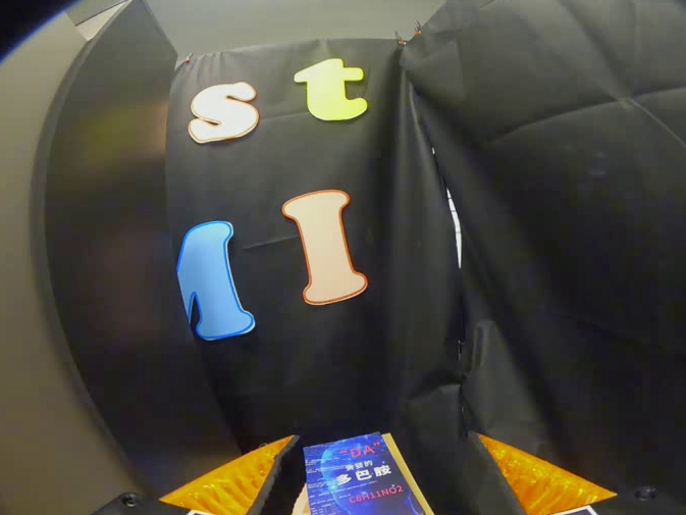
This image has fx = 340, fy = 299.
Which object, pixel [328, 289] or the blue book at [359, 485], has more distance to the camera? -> pixel [328, 289]
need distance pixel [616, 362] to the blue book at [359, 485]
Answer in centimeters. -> 46.9
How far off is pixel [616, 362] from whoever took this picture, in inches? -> 13.2
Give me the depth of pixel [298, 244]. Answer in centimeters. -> 80.3
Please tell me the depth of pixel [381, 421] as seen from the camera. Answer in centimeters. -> 83.9
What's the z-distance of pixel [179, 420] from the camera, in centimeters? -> 37.9
